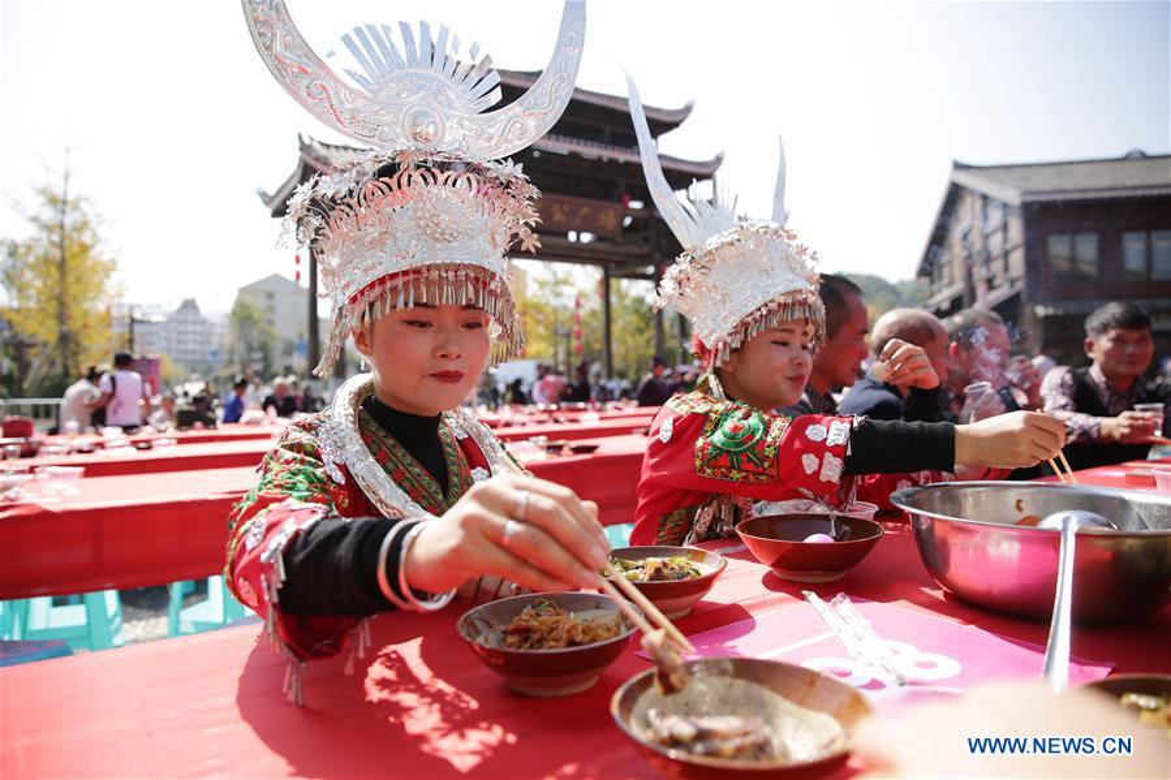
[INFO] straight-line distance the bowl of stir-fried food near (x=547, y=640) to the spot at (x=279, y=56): 711 mm.
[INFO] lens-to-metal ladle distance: 620 mm.
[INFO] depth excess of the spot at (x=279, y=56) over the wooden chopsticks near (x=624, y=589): 248 mm.
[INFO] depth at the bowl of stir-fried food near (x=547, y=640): 644 mm.
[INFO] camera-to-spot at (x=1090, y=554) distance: 665 mm.
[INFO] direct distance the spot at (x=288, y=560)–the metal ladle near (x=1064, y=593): 612 mm.
